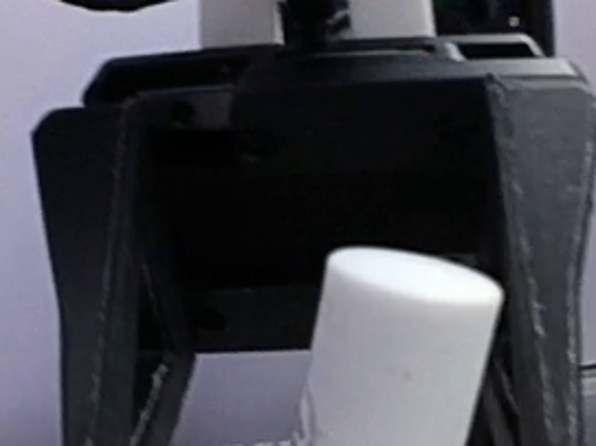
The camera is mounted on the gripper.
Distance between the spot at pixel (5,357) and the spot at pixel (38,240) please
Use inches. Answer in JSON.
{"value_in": 5.1}
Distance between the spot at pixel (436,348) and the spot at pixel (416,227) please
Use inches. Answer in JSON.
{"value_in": 3.9}
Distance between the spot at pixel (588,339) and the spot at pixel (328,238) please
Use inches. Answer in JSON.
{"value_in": 26.6}
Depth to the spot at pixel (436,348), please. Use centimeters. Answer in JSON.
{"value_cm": 6.1}
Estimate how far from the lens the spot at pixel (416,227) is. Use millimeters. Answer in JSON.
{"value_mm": 160}
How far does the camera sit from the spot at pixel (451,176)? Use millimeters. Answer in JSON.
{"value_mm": 151}
